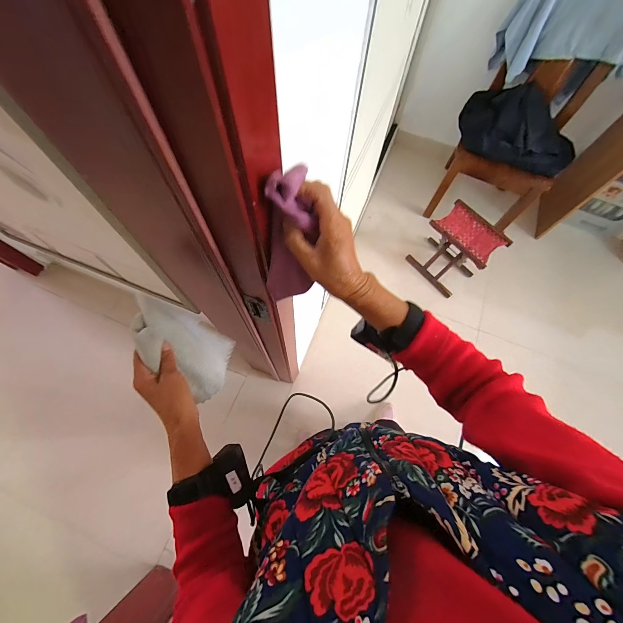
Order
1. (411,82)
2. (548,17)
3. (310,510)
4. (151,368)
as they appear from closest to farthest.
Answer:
(310,510)
(151,368)
(548,17)
(411,82)

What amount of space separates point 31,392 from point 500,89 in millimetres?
2702

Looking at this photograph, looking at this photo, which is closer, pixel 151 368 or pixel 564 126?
pixel 151 368

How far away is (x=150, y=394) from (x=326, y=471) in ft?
0.789

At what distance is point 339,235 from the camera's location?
28.9 centimetres

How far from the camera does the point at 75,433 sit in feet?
4.702

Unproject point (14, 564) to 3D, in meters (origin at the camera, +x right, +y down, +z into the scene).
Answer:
(-1.319, 1.124, 1.281)

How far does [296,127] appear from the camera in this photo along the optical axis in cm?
53.8

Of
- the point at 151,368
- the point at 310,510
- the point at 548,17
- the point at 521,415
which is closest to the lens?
the point at 310,510

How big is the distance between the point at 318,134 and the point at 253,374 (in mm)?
1009

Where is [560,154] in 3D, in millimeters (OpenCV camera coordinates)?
(1118, -703, 1297)

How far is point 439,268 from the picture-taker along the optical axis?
1580 millimetres

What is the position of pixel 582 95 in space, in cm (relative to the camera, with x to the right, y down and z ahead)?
(124.5, -99.2, 132.7)

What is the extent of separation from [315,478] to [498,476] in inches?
6.38

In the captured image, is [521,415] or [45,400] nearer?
[521,415]

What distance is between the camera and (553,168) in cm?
128.0

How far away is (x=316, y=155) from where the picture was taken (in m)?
0.577

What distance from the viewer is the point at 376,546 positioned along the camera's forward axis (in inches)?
7.54

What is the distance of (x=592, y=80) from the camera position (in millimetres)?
1276

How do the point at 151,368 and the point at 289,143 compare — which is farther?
the point at 289,143

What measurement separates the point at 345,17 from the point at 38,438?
1942mm

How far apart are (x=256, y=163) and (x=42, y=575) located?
82.34 inches

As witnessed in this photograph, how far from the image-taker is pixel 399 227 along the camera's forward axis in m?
1.662
